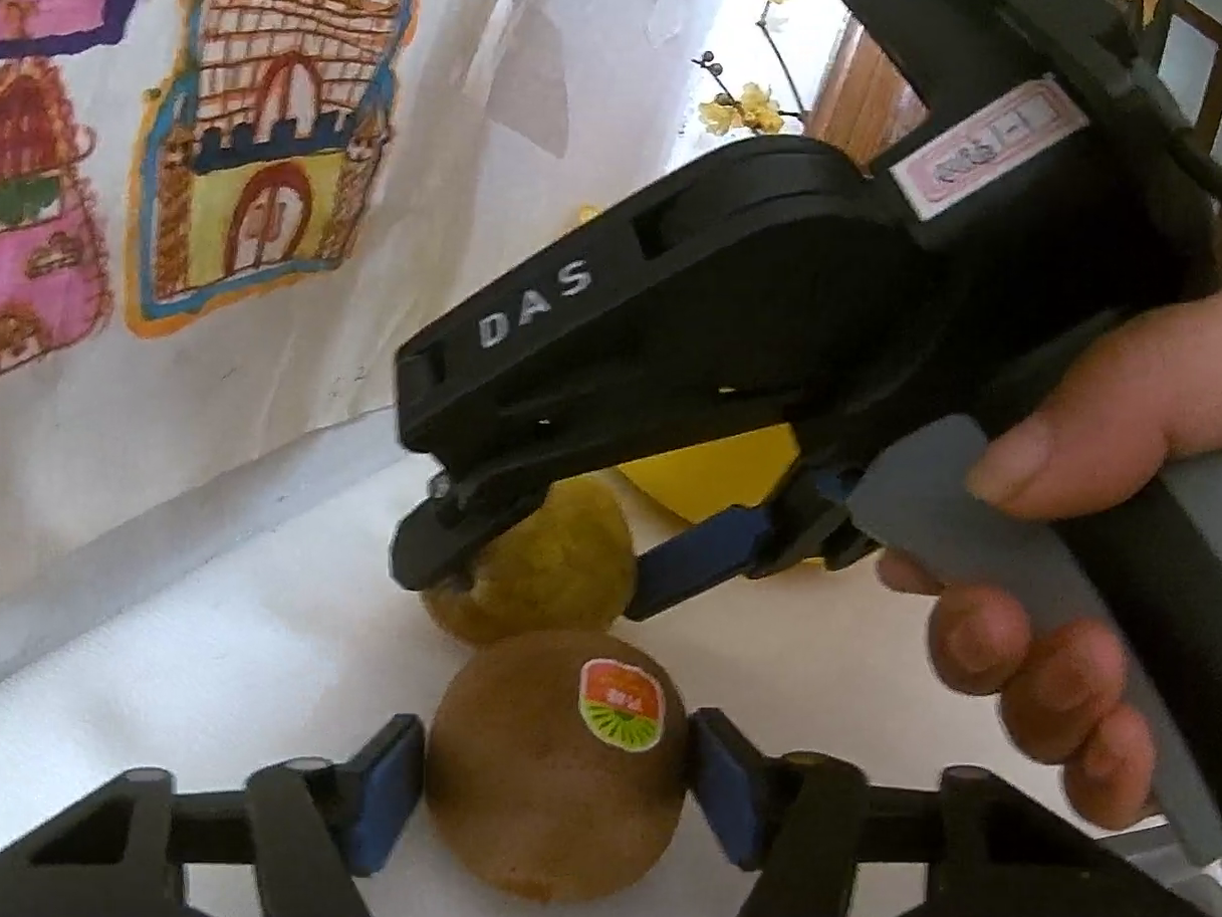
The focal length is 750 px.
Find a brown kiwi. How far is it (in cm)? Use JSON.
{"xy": [555, 766], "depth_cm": 12.3}
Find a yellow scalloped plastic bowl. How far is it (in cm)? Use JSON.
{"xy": [700, 481], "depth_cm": 28.1}
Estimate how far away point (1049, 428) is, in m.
0.093
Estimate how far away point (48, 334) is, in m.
0.109
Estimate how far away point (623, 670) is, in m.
0.141
